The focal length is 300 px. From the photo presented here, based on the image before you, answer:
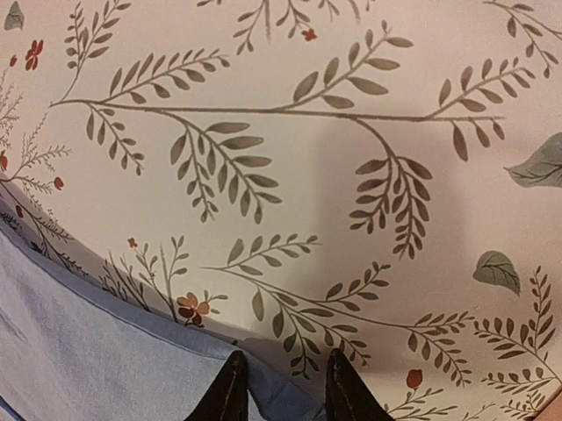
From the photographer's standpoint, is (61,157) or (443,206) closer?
(443,206)

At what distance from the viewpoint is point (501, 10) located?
62 millimetres

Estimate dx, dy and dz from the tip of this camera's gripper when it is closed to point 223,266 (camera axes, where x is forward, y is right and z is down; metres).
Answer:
(0.001, -0.020, -0.034)

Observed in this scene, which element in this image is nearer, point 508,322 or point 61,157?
point 508,322

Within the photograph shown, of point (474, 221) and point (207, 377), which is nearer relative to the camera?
point (474, 221)

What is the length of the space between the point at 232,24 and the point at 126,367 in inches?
5.62

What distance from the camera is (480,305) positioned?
3.16 inches

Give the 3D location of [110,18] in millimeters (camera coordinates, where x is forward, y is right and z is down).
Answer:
(86, -67, -74)

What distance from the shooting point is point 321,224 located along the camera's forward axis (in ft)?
0.282

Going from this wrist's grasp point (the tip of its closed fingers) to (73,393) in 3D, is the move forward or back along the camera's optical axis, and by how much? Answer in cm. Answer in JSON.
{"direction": "forward", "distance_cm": 3.3}

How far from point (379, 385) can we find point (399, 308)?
0.034m

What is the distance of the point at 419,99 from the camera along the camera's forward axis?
0.074m

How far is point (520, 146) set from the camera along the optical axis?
6.9cm

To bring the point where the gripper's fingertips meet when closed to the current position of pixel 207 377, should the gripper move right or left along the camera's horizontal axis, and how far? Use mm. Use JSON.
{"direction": "left", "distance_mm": 30}

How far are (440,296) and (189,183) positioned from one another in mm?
87

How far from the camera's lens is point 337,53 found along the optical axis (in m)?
0.076

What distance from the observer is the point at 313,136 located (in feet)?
0.267

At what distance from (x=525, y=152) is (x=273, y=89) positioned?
0.079m

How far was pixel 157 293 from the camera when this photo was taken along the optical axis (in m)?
0.103

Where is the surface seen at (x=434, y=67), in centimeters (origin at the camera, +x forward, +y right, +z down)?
(7.1, 4.3, -4.0)

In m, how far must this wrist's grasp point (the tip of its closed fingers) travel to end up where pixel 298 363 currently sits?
0.006

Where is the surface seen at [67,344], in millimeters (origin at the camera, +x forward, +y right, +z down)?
(116, -112, 70)

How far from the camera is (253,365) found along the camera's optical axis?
97 millimetres

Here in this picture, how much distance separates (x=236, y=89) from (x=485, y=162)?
7.6cm
